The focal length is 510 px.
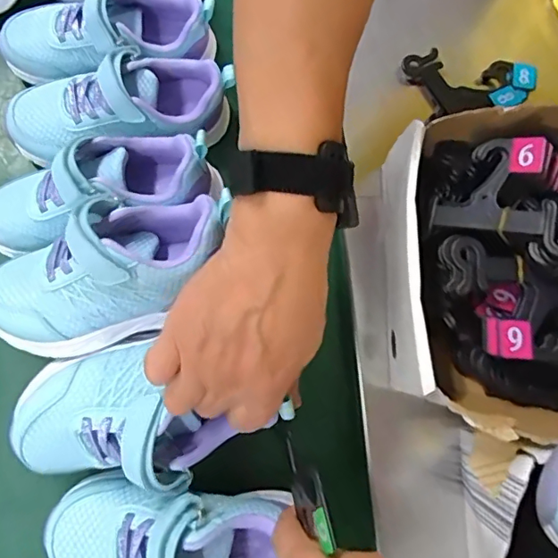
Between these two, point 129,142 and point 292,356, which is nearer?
point 292,356

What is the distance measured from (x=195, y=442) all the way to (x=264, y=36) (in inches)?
9.62

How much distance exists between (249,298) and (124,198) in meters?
0.120

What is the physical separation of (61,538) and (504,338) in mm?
305

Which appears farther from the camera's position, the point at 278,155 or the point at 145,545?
the point at 145,545

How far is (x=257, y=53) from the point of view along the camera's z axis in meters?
0.241

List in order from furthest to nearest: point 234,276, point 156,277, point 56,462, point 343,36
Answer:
point 56,462 → point 156,277 → point 234,276 → point 343,36

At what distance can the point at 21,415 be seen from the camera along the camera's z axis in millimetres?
329

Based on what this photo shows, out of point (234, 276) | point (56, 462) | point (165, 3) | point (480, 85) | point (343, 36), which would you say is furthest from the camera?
point (480, 85)

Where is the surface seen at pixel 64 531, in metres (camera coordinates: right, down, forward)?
(-0.139, 0.158, 0.343)

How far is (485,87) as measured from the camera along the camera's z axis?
43.4 centimetres

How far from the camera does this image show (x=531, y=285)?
337mm

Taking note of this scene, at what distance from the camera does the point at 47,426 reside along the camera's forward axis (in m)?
0.323

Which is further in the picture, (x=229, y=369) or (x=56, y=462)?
(x=56, y=462)

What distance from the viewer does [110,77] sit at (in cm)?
34.6

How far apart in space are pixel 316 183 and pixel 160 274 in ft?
0.363

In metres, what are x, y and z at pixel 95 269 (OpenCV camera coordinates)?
(-0.109, -0.007, 0.295)

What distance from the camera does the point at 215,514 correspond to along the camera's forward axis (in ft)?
1.060

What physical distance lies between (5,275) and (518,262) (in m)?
0.334

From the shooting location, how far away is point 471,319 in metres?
0.396

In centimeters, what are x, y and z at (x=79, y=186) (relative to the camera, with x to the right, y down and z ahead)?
(-12.9, -6.0, 31.2)

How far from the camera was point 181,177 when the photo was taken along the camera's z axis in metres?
0.327

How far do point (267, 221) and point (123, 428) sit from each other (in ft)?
0.506
